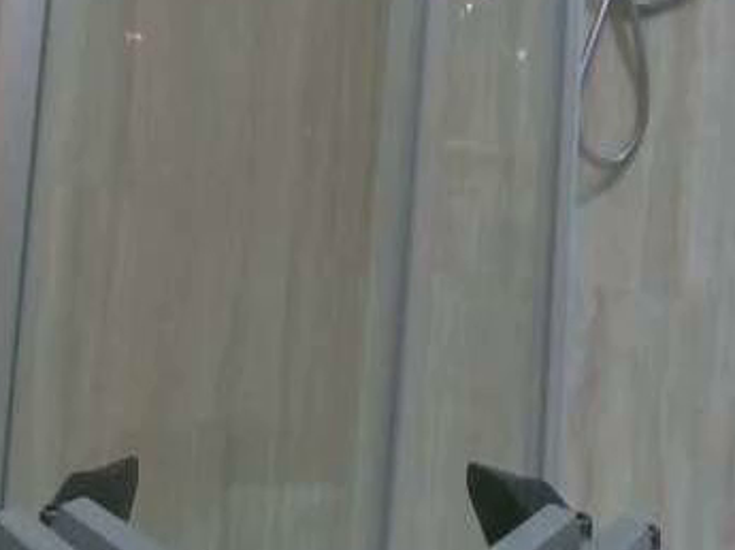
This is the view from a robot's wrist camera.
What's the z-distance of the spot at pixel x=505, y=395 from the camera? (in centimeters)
40.5 centimetres
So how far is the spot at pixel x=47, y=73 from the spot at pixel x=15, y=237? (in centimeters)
10.4 centimetres
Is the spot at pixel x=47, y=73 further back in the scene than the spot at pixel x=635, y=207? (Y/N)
N
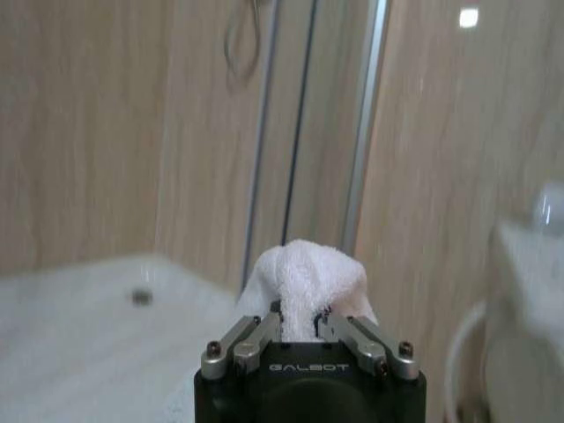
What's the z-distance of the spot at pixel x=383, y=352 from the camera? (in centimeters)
13.3 centimetres
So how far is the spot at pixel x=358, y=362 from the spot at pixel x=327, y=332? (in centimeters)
4.2 centimetres
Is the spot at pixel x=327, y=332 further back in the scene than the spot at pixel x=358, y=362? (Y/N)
Y
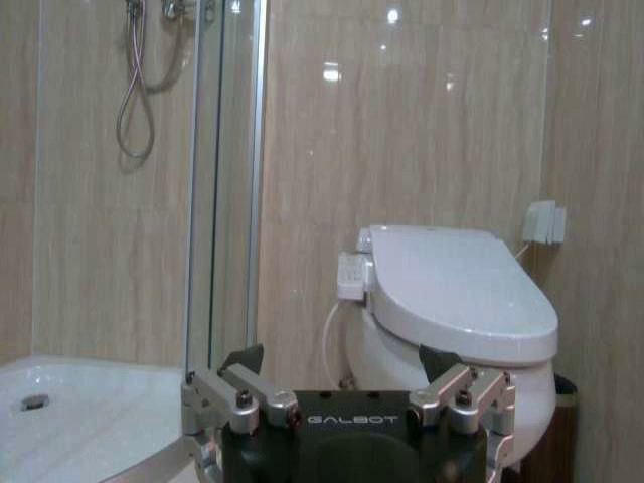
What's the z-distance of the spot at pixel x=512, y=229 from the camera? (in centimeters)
109.3 centimetres
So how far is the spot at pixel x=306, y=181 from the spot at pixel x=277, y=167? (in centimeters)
10.7 centimetres
